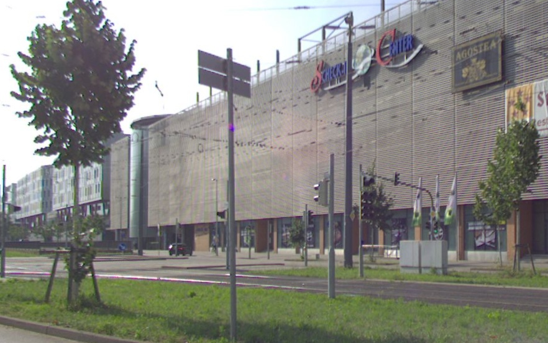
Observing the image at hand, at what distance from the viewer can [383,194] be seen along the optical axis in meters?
47.5

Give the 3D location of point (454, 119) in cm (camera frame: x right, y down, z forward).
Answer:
(1518, -422, 5120)

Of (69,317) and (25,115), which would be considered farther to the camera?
(25,115)

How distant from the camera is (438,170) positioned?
52.1 metres

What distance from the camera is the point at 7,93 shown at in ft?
41.2

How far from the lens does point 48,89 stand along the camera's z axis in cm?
1249

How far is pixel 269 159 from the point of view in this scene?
262 ft

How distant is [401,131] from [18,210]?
3902cm

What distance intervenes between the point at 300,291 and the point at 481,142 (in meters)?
35.2

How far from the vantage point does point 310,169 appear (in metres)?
71.5

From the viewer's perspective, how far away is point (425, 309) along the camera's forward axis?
12067mm

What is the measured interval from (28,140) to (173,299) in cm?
498

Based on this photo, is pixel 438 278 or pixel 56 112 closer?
pixel 56 112

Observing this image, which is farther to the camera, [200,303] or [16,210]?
[16,210]

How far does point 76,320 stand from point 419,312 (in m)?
5.84

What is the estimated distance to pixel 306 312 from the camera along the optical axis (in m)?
10.9

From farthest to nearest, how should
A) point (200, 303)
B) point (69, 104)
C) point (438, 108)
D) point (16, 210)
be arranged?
point (438, 108), point (16, 210), point (200, 303), point (69, 104)

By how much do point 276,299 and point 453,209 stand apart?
36298mm

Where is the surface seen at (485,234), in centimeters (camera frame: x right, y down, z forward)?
(1698, 489, 4799)

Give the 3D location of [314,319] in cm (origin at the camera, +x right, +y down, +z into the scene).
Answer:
(68, 237, 1006)

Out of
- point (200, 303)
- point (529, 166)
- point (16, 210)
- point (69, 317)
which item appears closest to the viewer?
point (69, 317)

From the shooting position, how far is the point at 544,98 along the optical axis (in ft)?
142

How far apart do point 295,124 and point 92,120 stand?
6365 centimetres
